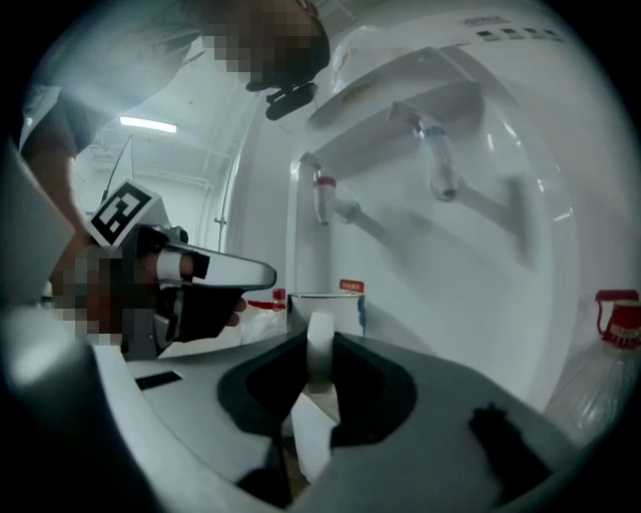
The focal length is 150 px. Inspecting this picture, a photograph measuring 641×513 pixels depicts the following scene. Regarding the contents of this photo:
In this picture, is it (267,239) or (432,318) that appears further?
(267,239)

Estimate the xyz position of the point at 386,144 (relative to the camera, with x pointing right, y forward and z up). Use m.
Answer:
(0.073, 0.142, 0.126)

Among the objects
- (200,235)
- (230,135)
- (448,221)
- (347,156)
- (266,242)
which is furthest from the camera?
(200,235)

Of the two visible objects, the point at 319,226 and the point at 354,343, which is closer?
the point at 354,343

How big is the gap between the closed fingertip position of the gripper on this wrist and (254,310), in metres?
0.369

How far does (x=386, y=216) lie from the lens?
0.143m

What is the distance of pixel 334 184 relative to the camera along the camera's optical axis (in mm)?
145

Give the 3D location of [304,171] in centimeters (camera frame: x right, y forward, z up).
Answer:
(-2.7, 21.7, 13.0)

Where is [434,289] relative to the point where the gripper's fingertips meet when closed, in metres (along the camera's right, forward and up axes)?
(0.100, 0.001, 0.025)

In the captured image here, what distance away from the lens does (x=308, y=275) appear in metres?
0.206

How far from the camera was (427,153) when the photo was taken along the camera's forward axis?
7.7cm

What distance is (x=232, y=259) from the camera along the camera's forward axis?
0.338 feet

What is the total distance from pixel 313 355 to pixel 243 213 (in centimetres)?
66.0

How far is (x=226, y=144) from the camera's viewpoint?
8.541 feet

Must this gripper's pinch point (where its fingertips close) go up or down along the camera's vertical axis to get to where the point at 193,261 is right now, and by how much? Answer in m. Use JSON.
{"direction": "up", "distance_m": 0.049}

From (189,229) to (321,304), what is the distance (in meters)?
4.602

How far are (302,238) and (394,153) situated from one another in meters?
0.154

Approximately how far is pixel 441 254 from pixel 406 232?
0.121ft

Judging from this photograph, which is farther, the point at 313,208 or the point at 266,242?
the point at 266,242

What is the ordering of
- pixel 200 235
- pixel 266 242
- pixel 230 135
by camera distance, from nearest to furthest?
pixel 266 242
pixel 230 135
pixel 200 235

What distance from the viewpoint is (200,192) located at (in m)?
3.272

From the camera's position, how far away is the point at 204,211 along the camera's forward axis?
131.83 inches

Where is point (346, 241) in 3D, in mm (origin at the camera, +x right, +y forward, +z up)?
(28, 179, 16)

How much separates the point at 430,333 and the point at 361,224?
0.127 metres

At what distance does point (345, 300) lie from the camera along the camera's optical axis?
0.111 m

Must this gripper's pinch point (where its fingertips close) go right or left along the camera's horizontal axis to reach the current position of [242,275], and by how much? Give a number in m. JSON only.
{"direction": "left", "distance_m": 0.052}

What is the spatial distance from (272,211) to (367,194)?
2.003 feet
